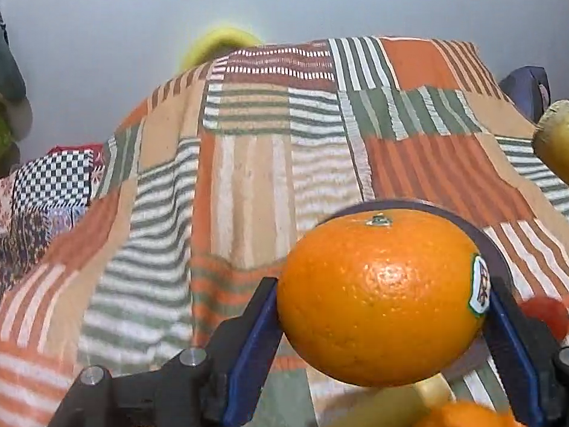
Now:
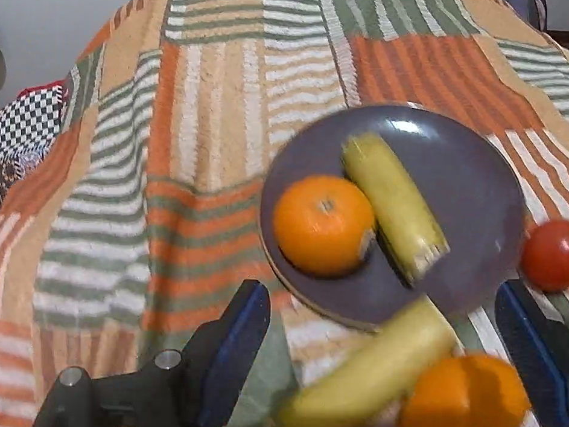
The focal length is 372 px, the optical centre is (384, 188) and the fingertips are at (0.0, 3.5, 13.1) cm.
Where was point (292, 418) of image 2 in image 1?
out of view
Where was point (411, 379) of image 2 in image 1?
[412, 421]
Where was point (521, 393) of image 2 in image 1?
out of view
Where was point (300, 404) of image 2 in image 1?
out of view
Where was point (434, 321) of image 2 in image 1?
[434, 377]
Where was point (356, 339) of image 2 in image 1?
[368, 393]
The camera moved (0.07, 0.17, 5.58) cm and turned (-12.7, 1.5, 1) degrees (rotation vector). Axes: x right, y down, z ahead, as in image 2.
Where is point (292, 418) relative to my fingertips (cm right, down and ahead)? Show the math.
Same point in image 1: out of view, so can't triangulate
Depth by eye ≈ 15.5 cm
Right of the camera ≈ -4.6 cm
Down from the camera ≈ 11.4 cm
From the fingertips = (right, down, depth) - fingertips = (-4.6, 11.4, 15.5) - (0.0, 3.5, 13.1) = (-4.6, 7.9, 2.4) cm
Between the fingers? no
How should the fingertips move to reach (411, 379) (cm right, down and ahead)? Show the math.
Same point in image 1: (412, 421)
Lens distortion: too large to triangulate
Depth by eye ≈ 16.8 cm
Right of the camera ≈ 1.3 cm
Down from the camera ≈ 9.6 cm
From the fingertips = (right, down, depth) - fingertips = (1.3, 9.6, 16.8) - (0.0, 3.5, 13.1) = (1.3, 6.1, 3.7) cm
Between the fingers? no
